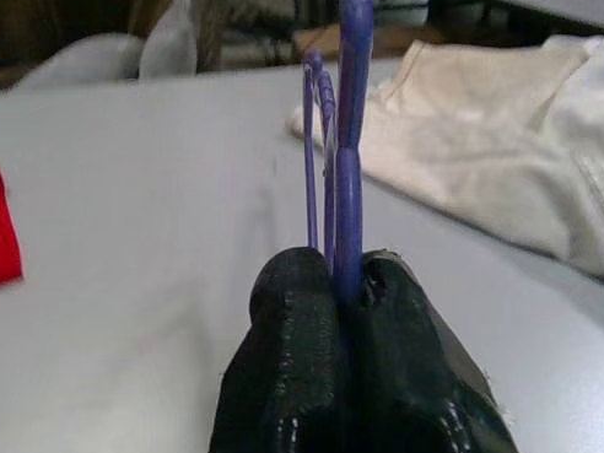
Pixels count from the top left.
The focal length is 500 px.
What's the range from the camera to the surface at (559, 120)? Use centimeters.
About 34.9 centimeters.
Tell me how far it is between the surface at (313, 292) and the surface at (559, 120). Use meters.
About 0.338 meters.
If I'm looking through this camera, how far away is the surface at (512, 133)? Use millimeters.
About 372 millimeters.
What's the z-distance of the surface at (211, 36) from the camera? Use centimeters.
About 118.7 centimeters.
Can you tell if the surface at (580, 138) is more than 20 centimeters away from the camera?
Yes.
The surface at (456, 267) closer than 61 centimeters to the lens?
Yes.
